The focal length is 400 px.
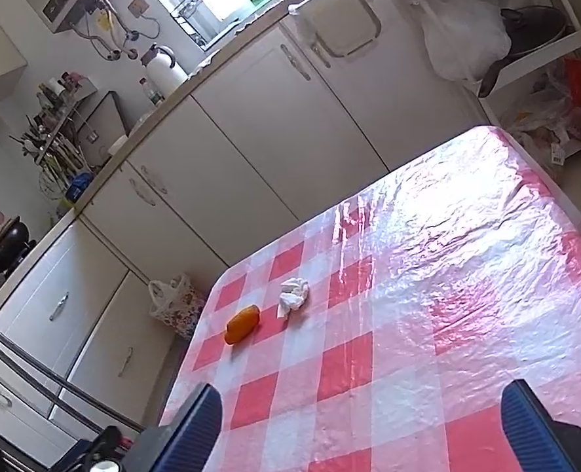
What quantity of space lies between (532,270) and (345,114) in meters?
1.038

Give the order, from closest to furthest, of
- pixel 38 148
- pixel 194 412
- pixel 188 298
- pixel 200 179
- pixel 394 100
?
pixel 194 412 → pixel 394 100 → pixel 200 179 → pixel 188 298 → pixel 38 148

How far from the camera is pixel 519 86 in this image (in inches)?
39.91

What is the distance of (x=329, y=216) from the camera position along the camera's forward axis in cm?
57.2

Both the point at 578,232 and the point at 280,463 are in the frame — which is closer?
the point at 578,232

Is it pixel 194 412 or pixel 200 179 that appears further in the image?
pixel 200 179

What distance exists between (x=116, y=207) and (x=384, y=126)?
3.472 feet

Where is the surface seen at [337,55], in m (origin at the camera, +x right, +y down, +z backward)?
(0.111, -0.497, -1.023)

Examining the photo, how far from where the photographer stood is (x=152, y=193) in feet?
4.802

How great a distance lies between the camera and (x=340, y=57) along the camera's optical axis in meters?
1.108

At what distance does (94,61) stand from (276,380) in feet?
6.374

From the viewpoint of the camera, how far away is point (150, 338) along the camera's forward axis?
157.2 centimetres

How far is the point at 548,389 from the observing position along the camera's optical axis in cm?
18.0

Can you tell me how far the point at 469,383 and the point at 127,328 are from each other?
151.7 centimetres

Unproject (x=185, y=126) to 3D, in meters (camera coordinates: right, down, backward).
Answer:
(-0.364, -0.376, -1.310)

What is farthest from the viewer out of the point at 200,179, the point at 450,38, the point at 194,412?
the point at 200,179

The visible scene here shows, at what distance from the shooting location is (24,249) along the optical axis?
1.432m

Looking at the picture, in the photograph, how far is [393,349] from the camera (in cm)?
29.8

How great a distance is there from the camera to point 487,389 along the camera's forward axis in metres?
0.212

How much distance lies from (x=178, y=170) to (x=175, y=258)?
0.390m

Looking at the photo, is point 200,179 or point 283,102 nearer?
point 283,102

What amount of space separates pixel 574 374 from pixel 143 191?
4.913 ft

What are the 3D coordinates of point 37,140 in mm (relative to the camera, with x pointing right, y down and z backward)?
(-1360, -537, -1796)
